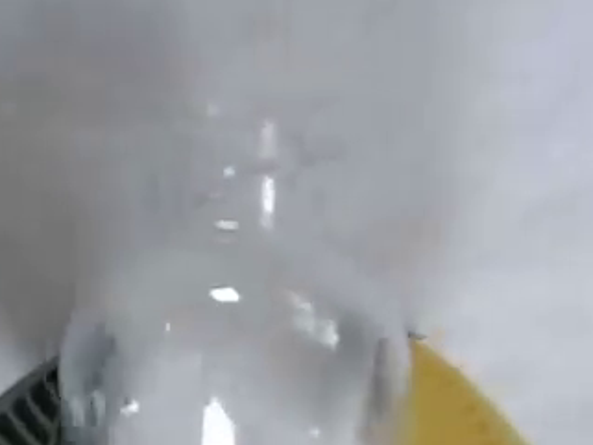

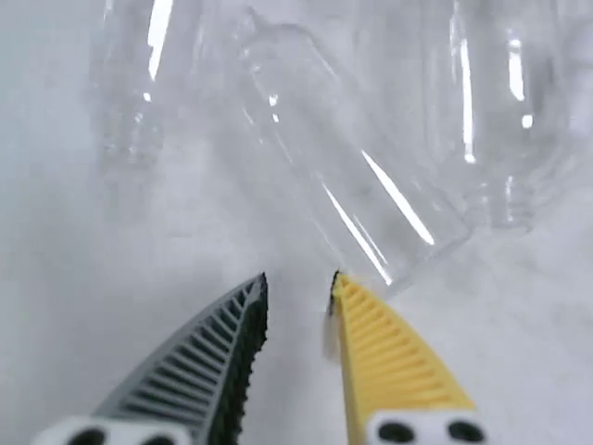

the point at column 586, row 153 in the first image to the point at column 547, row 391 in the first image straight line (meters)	0.04
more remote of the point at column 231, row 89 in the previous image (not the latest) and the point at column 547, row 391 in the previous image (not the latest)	point at column 547, row 391 in the previous image (not the latest)
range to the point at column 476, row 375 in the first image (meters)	0.15
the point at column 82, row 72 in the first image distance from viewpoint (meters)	0.11
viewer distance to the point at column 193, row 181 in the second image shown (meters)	0.18
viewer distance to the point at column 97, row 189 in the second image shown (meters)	0.18
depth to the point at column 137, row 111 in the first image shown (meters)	0.12
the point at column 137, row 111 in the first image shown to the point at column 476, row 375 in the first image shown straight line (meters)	0.07
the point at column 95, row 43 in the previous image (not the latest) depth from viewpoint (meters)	0.11
